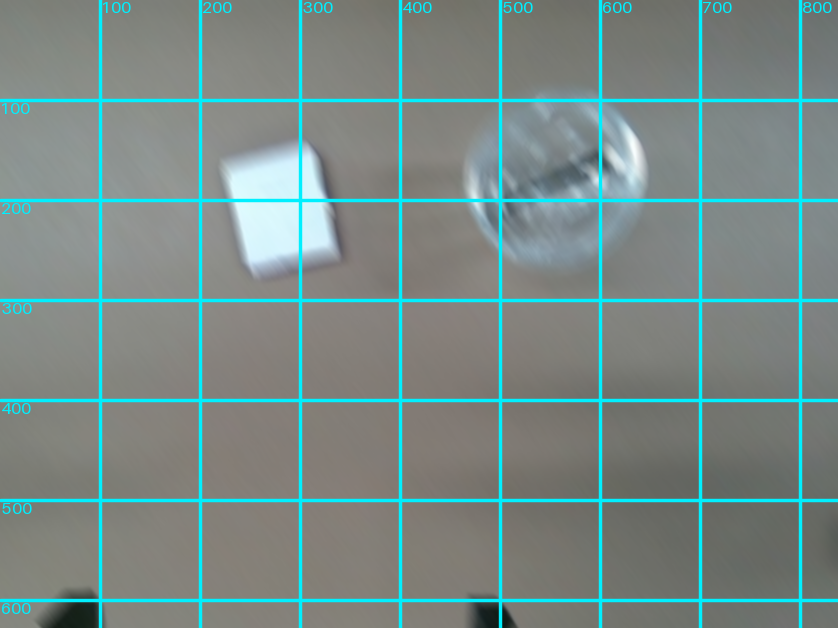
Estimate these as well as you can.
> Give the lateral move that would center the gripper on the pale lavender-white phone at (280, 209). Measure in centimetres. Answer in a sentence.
The horizontal offset in the image from the tool tip to the pale lavender-white phone at (280, 209) is 2.9 centimetres to the left.
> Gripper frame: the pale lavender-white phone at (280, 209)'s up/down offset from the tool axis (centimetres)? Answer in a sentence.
According to the wrist camera, the pale lavender-white phone at (280, 209) sits relative to the claw's center line at 16.2 centimetres up.
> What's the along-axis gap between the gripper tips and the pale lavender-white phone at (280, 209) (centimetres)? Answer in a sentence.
The forward offset of the pale lavender-white phone at (280, 209) from the gripper's fingertips along the gripper's axis is 36.4 centimetres.
